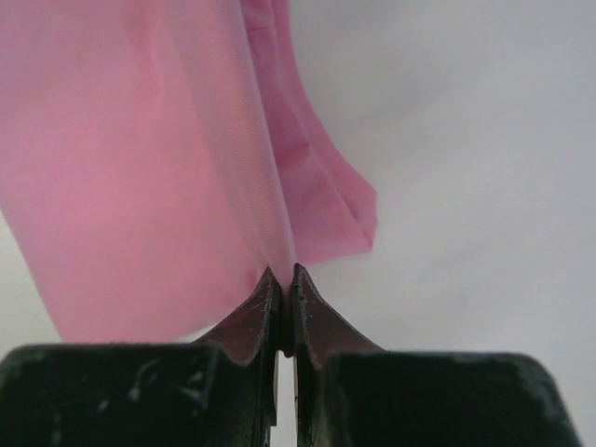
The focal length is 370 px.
Weighing the spot at pixel [479, 407] against the spot at pixel [45, 140] for camera distance, the nearer is the spot at pixel [479, 407].
Weighing the spot at pixel [493, 68] against the spot at pixel [122, 230] for camera distance, the nearer is the spot at pixel [122, 230].
Weighing the spot at pixel [500, 218] against the spot at pixel [29, 321] for camera distance, the nearer is the spot at pixel [29, 321].
